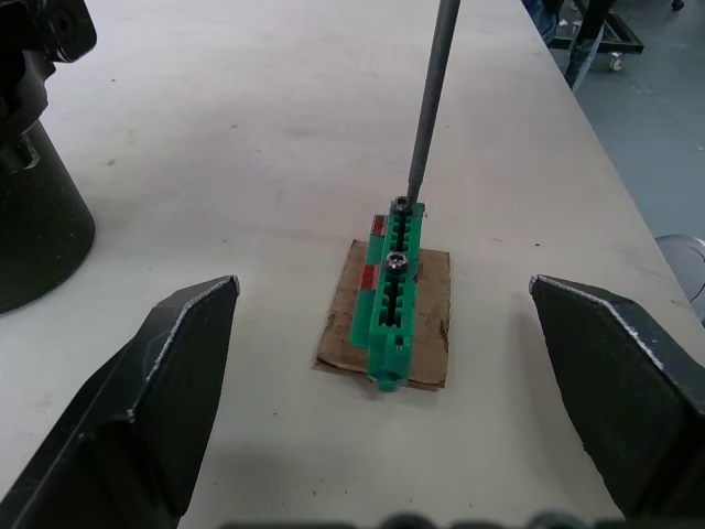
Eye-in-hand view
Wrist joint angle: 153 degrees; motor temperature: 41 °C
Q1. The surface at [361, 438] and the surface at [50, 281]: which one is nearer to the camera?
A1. the surface at [361, 438]

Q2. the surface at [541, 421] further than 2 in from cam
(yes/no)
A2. yes

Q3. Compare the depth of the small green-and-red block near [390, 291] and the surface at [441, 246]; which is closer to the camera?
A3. the small green-and-red block near [390, 291]

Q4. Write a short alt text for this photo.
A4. A thin metal rod touches a screw on a green block resting on brown cardboard, between two black gripper fingers.

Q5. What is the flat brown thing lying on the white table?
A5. A piece of cardboard

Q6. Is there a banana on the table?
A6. No, there isn't.

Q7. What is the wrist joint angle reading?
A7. The wrist joint angle is 153 degrees.

